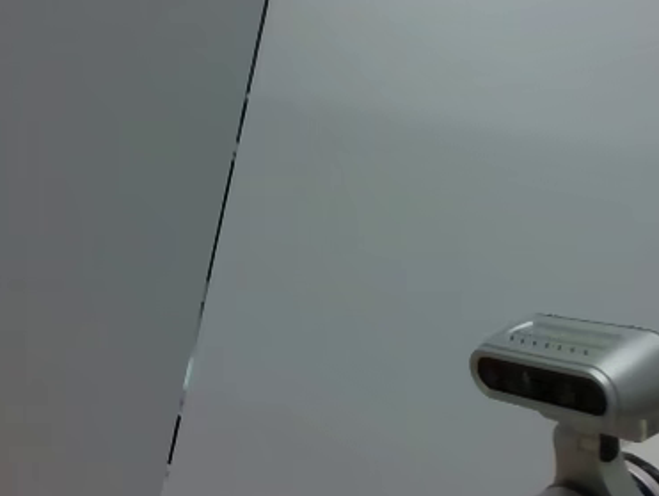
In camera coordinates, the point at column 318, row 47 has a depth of 104.4 cm.
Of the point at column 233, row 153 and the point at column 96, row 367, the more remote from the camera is the point at column 233, row 153.
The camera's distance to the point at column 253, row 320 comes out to 98.4 cm.
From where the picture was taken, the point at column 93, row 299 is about 83.5 cm away.
